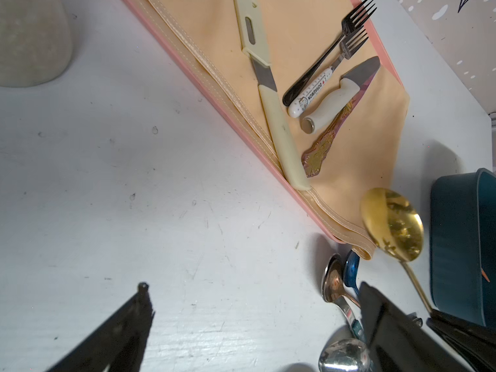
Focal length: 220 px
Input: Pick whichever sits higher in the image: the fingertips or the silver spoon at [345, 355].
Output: the fingertips
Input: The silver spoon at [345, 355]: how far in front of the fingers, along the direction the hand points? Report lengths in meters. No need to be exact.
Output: 0.07 m
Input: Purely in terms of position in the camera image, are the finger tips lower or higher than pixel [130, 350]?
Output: higher
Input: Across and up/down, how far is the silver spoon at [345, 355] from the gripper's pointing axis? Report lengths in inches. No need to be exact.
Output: 4 in right, then 8 in down
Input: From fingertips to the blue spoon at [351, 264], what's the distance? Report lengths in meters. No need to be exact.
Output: 0.19 m
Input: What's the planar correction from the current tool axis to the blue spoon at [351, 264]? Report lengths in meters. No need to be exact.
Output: 0.11 m right, then 0.11 m down
